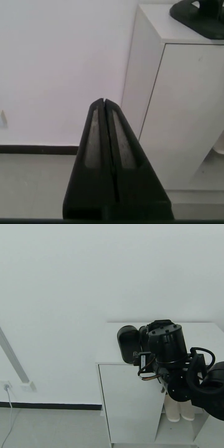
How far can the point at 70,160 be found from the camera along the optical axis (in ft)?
3.076

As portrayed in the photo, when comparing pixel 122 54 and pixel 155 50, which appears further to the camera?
pixel 122 54

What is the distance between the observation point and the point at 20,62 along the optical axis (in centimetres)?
64.8

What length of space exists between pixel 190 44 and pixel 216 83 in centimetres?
12.3

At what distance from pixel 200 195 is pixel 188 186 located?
0.159 metres

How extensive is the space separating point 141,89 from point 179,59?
0.138m

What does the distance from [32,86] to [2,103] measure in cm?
15.3

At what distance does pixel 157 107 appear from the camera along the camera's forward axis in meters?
0.491

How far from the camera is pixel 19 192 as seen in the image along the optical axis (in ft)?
2.663

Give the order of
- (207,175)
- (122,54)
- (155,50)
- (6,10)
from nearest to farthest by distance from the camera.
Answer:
1. (155,50)
2. (6,10)
3. (122,54)
4. (207,175)

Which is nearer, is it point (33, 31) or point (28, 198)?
point (33, 31)

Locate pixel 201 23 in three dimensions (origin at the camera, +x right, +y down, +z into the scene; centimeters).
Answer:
(17.4, -17.5, 42.2)

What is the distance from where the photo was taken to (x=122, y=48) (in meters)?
0.660

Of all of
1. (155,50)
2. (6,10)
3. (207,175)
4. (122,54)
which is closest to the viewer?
(155,50)

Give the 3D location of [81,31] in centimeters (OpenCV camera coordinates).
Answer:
(-9.5, -24.6, 61.5)

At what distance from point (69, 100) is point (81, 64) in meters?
0.159

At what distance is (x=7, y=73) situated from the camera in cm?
66.5

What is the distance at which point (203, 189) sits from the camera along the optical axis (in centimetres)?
83.4

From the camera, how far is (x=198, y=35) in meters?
0.403

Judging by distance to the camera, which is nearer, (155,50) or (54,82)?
(155,50)

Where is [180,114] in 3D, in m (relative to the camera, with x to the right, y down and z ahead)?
(0.163, 0.005, 0.517)

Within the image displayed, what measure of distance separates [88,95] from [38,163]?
422 mm

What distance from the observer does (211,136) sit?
594 millimetres
